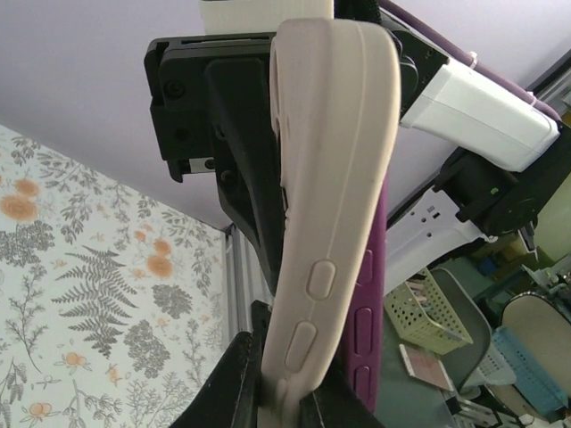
Input: Say whether the surface at (511,310) is located less than 63 cm from the camera that shot this. (Y/N)
Output: N
Input: How far is it from the beige case located at (328,196) over to the purple phone located at (364,330)? Report lengths in cm. Leave out the unit.
Output: 3.3
Input: Which one is closer up, the beige case located at (328,196) or the surface at (188,24)?
Output: beige case located at (328,196)
Input: What's the distance to the purple phone located at (364,330) from the camera position? Report lengths in cm. Leave out the unit.
Output: 7.7
Input: The surface at (136,138) — depth? Report lengths in cm. Leave out the unit.
Output: 65.9
Input: Depth reading at the surface at (361,281)? Report lengths in cm. Leave out the unit.
Output: 7.6
Input: distance from the surface at (361,281) to the surface at (188,24)? Report lengths in cm. Leave out the unit.
Output: 59.5
